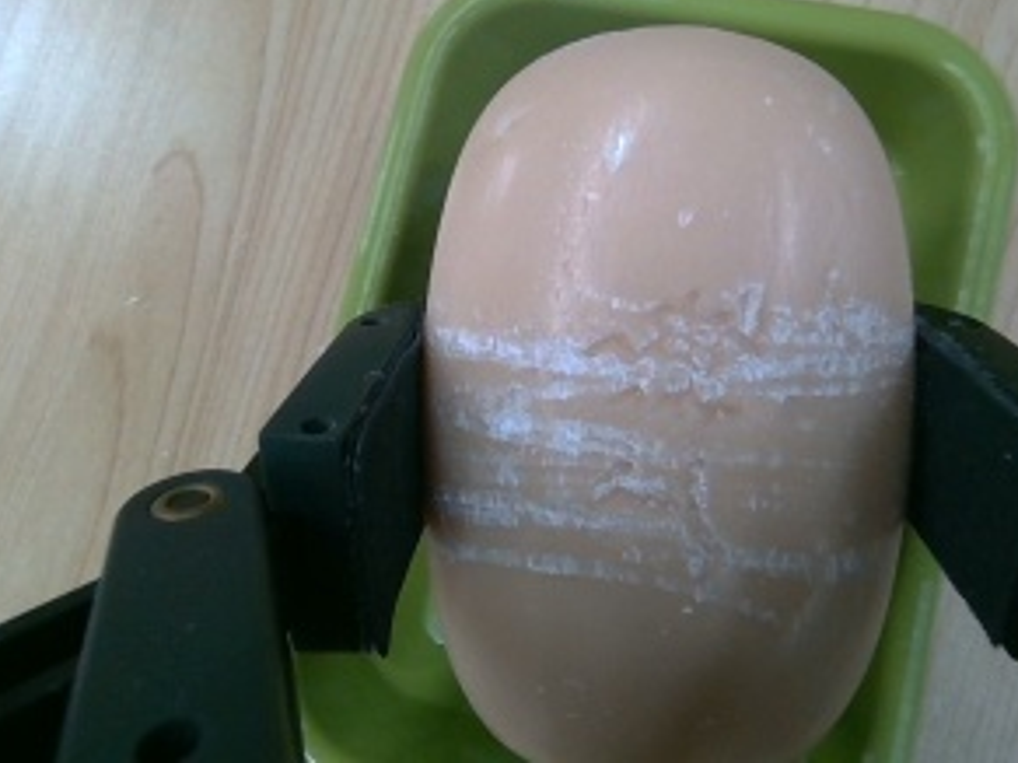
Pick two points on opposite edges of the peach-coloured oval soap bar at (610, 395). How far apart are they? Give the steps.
True size ≈ 5.0 cm
Endpoints: (428, 395), (907, 395)
Size in pixels = 907 - 428 = 479 px
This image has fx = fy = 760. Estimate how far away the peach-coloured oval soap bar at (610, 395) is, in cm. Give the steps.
Distance = focal length * true size / size in pixels = 760 * 5.0 / 479 = 7.9 cm
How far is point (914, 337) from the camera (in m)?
0.084
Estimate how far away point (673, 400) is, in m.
0.073
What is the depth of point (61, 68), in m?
0.170
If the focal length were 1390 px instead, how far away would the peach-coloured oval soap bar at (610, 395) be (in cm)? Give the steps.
Distance = focal length * true size / size in pixels = 1390 * 5.0 / 479 = 14.5 cm
